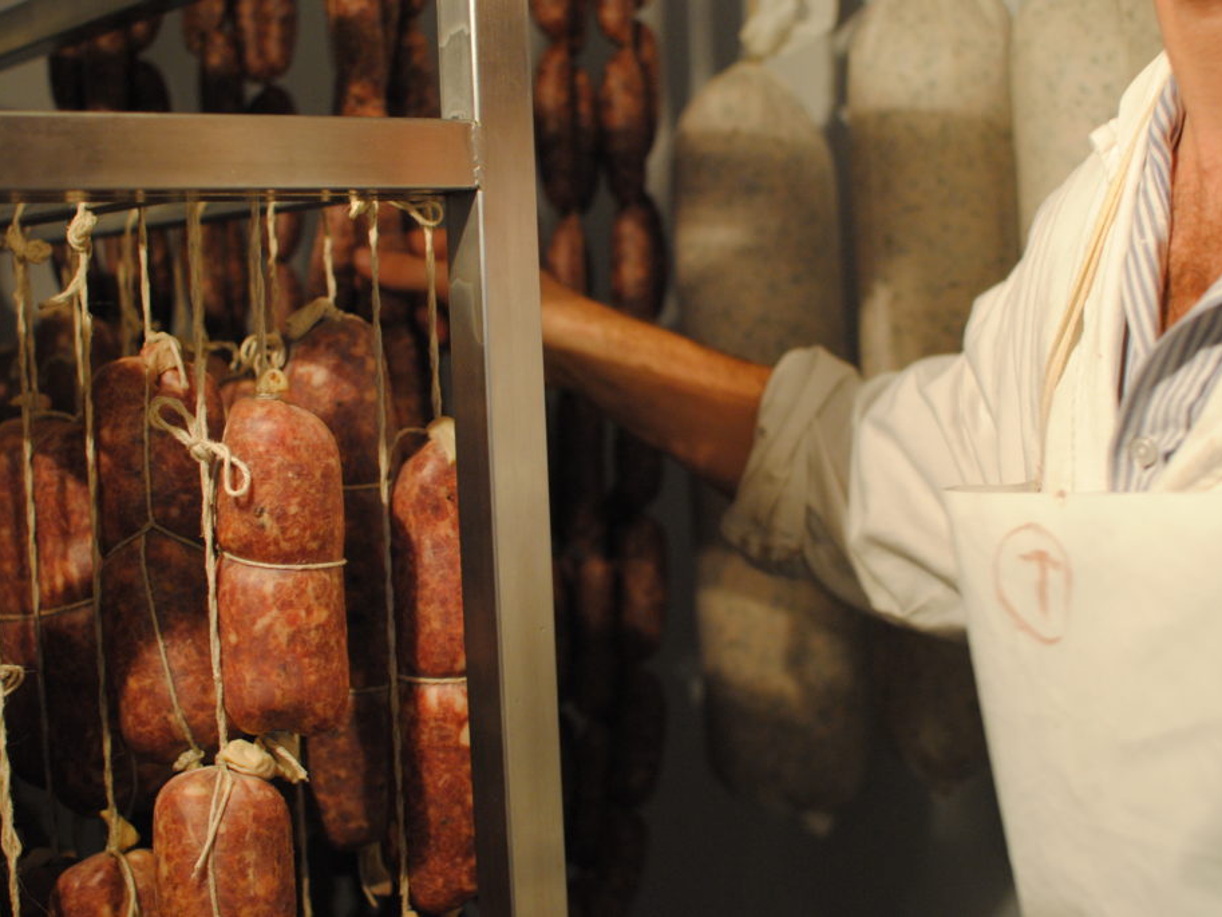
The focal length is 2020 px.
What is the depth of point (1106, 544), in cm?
110.2
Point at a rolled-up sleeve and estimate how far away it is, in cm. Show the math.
Location: (801, 473)
Opposite edges: (795, 574), (813, 347)
Size in the image = sqrt((813 - 795)**2 + (574 - 347)**2) = 228 px
Physical size ~ 18.0 cm
Depth = focal length * physical size / size in the image = 2020 * 18.0 / 228 = 159.5 cm
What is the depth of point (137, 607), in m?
1.198
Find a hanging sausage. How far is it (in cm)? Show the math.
Location: (758, 319)
Opposite edges: (747, 60), (790, 806)
Size in the image = sqrt((790 - 747)**2 + (806 - 60)**2) = 747 px
Physical size ~ 64.3 cm
Depth = focal length * physical size / size in the image = 2020 * 64.3 / 747 = 173.9 cm
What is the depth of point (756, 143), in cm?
171.2
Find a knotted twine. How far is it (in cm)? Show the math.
Location: (91, 473)
Opposite edges: (80, 205), (130, 912)
Size in the image = sqrt((130 - 80)**2 + (912 - 205)**2) = 709 px
Physical size ~ 41.2 cm
Depth = focal length * physical size / size in the image = 2020 * 41.2 / 709 = 117.4 cm
